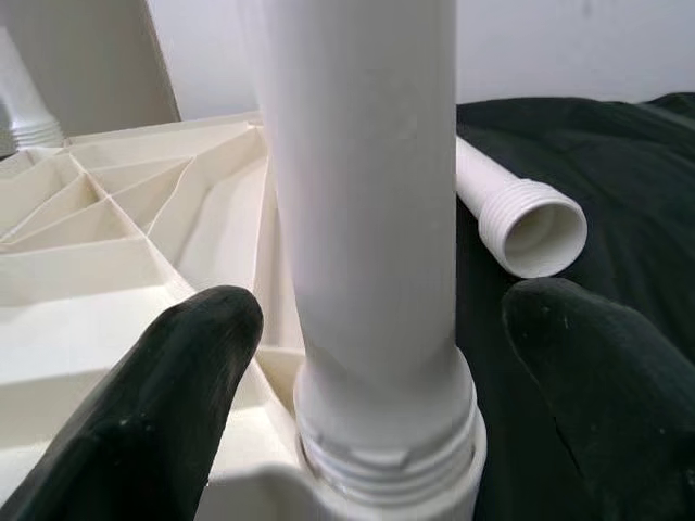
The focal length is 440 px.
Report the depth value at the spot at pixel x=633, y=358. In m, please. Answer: 0.064 meters
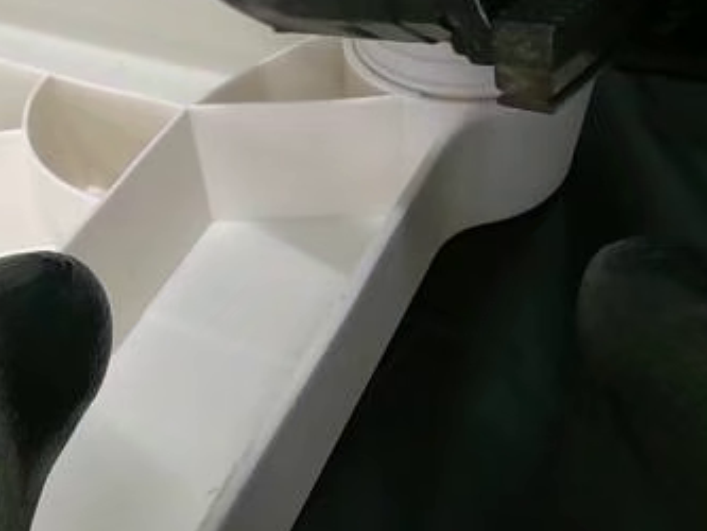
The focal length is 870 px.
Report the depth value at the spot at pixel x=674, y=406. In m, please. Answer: 0.083 meters
